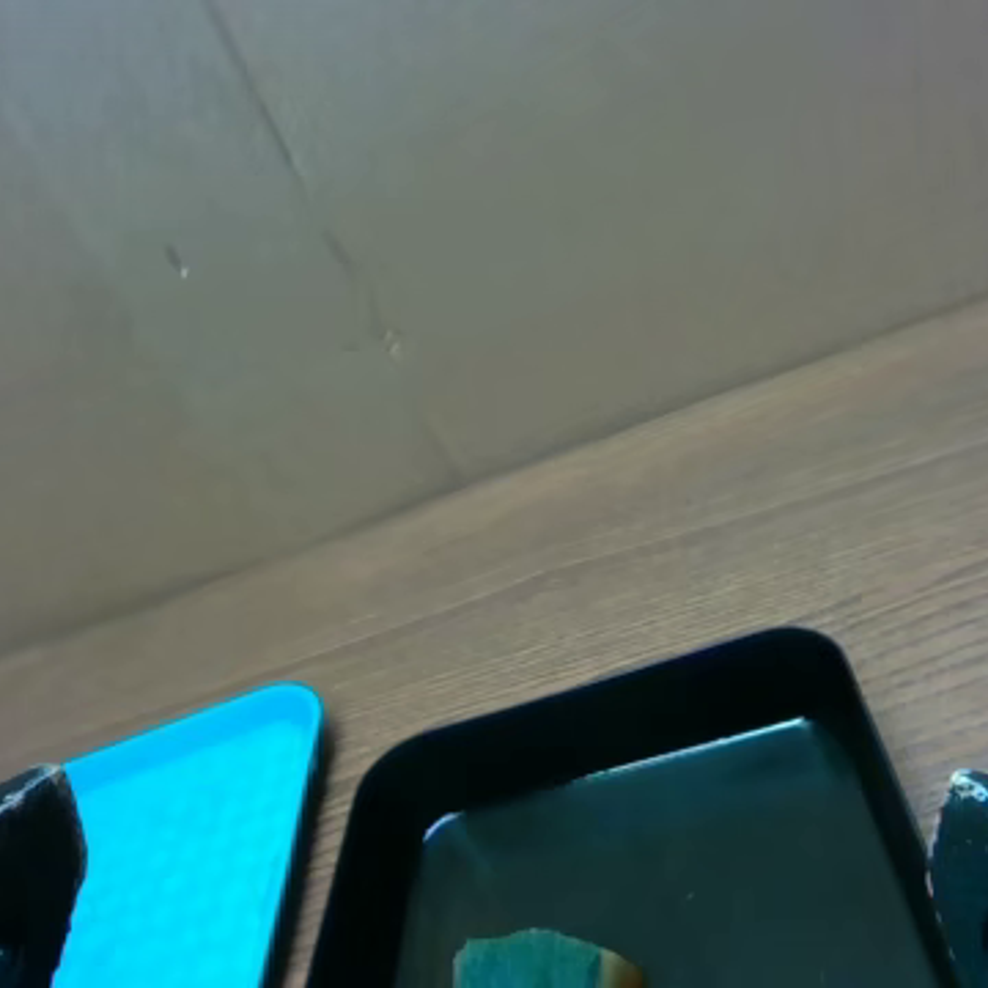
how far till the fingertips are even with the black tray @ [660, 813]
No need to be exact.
The remaining forward travel before the fingers are even with the black tray @ [660, 813] is 17 centimetres.

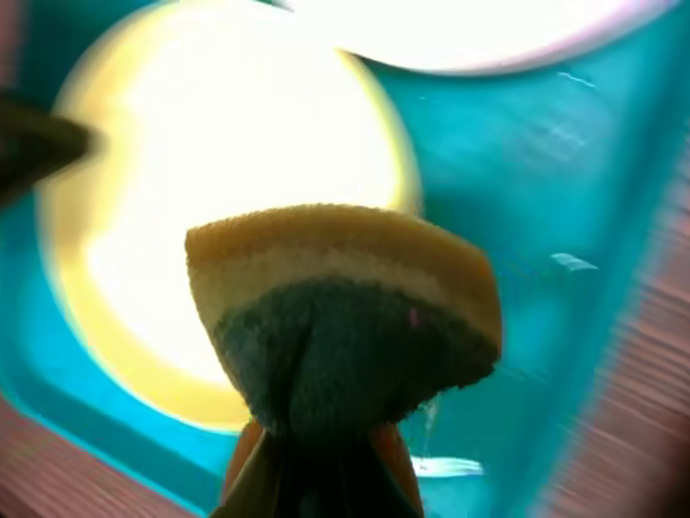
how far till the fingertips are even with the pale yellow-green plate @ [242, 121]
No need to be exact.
The remaining forward travel before the fingers are even with the pale yellow-green plate @ [242, 121] is 14 centimetres.

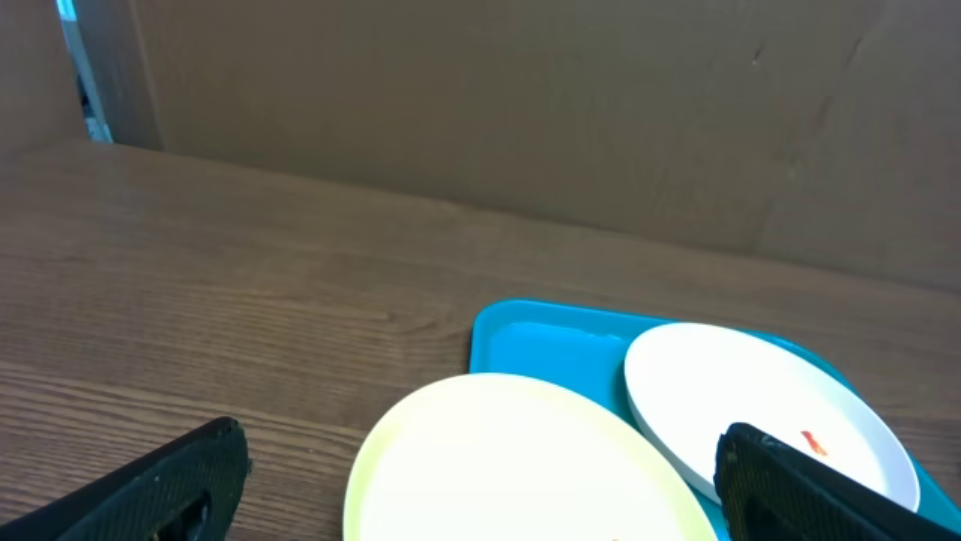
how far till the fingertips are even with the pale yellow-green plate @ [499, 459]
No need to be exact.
The remaining forward travel before the fingers are even with the pale yellow-green plate @ [499, 459] is 13 centimetres.

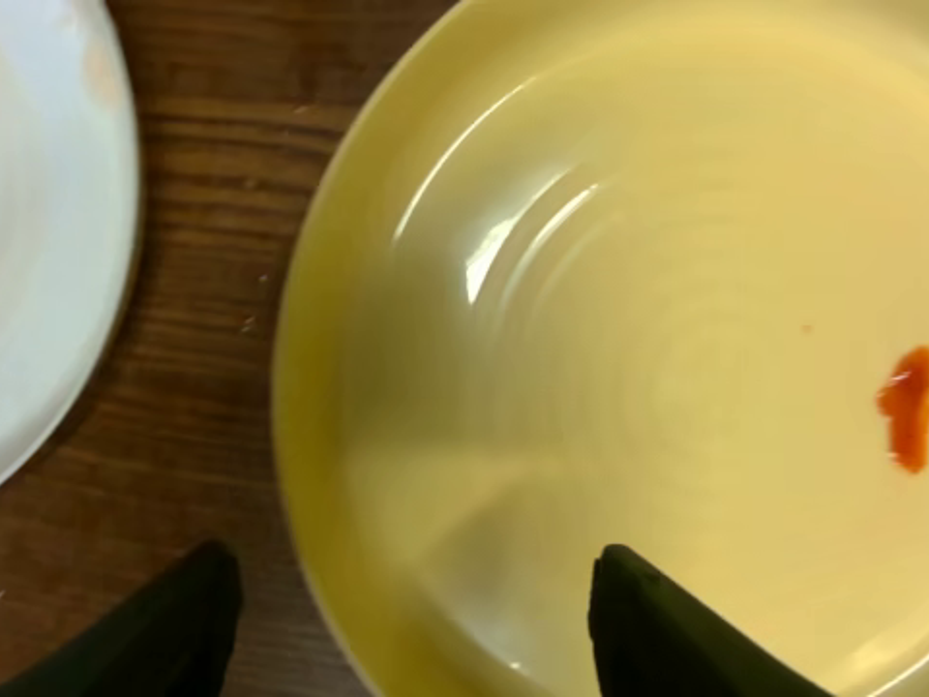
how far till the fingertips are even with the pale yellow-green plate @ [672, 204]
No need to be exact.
The remaining forward travel before the fingers are even with the pale yellow-green plate @ [672, 204] is 7 centimetres.

